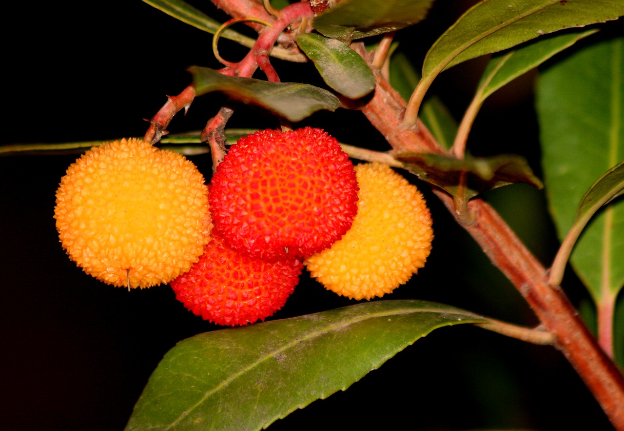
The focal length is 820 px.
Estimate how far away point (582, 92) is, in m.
0.146
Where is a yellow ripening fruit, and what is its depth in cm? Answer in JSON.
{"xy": [133, 214], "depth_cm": 10.6}
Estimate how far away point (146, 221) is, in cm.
10.7
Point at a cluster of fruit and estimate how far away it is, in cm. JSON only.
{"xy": [242, 221], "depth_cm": 10.7}
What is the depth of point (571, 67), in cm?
14.6
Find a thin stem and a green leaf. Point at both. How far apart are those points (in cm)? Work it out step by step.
Thin stem: pixel (520, 332), depth ~ 12.4 cm
Green leaf: pixel (267, 93), depth ~ 9.5 cm
Gap in the image plane ~ 4.8 cm
Depth gap = 12.4 - 9.5 = 2.9 cm
Total distance = sqrt(gap in the image plane**2 + depth gap**2) = sqrt(4.8**2 + 2.9**2) = 5.6 cm
